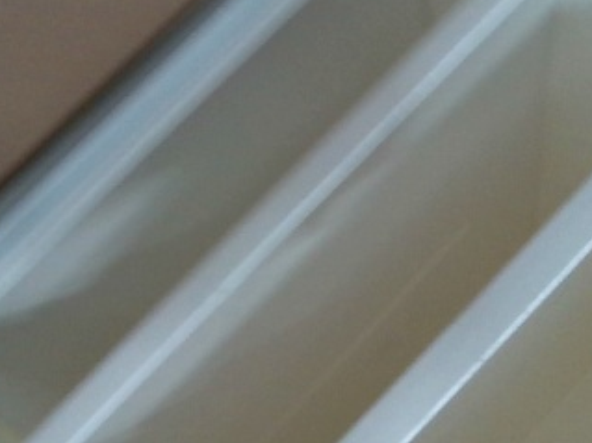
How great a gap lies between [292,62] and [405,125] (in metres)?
0.05

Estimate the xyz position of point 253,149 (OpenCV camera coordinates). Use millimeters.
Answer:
(-15, -25, 252)

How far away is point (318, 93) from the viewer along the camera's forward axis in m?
0.25

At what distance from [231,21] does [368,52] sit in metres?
0.05

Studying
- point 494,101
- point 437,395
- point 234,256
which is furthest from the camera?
point 494,101

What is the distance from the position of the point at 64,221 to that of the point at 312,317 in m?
0.10

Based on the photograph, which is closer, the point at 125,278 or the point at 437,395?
the point at 437,395

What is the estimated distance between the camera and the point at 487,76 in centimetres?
23.7

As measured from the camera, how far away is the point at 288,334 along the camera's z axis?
0.23m

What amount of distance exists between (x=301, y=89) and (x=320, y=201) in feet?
0.17

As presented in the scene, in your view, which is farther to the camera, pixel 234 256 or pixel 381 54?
pixel 381 54

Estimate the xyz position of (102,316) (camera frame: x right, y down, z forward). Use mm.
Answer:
(-70, 34, 255)

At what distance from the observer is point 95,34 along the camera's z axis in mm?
241

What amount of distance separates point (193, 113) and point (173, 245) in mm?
49

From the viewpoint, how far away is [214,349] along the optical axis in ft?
0.72

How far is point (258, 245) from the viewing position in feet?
0.72

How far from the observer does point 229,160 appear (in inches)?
9.94

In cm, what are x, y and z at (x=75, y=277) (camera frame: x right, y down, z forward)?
(-8.0, 2.0, 25.5)

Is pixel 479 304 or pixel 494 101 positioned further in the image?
pixel 494 101

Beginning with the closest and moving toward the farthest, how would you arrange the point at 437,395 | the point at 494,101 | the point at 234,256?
the point at 437,395, the point at 234,256, the point at 494,101

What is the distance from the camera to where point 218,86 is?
26.1 cm

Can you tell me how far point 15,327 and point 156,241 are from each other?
6.2 cm

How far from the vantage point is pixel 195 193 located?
25.2cm
